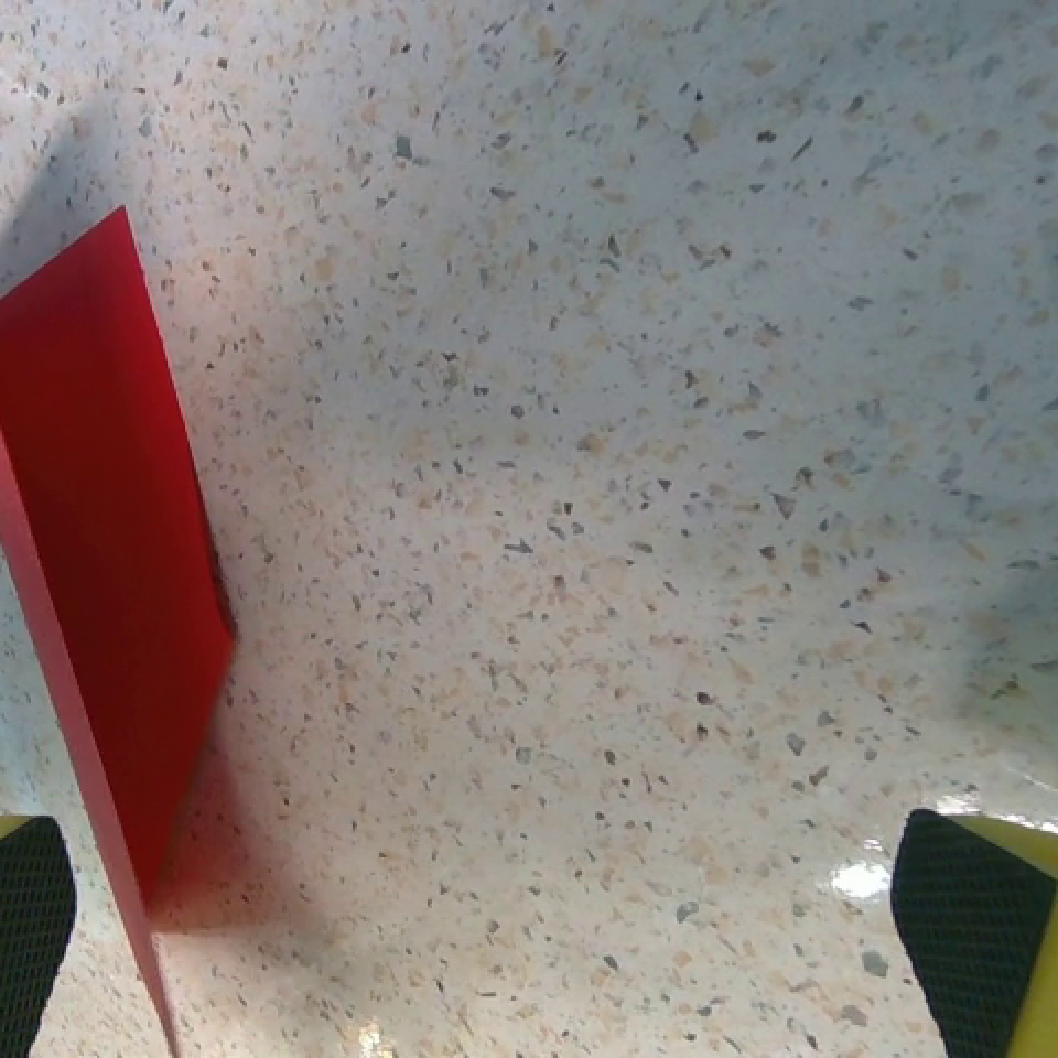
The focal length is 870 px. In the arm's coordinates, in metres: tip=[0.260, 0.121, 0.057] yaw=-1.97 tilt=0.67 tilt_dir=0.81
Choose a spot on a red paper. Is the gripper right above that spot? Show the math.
Red paper: at (58, 373)
Where the gripper would land: (679, 697)
Offset right in the image ≈ -0.169 m
Offset up in the image ≈ 0.046 m
Image right, in the arm's axes = (cos(yaw), sin(yaw)) = (cos(-1.97), sin(-1.97)) = (-0.389, -0.921)
Image up, in the arm's axes = (-sin(yaw), cos(yaw)) = (0.921, -0.389)
Move = offset right × image right + offset up × image up = -0.169 × (-0.389, -0.921) + 0.046 × (0.921, -0.389) = (0.108, 0.138) m
Target = tip + move = (0.260, 0.121) + (0.108, 0.138) = (0.368, 0.259) m
Distance to move = √(0.108² + 0.138²) = 0.175 m
Lined up (within 0.02 m)? 0.175 ≥ 0.02, so no
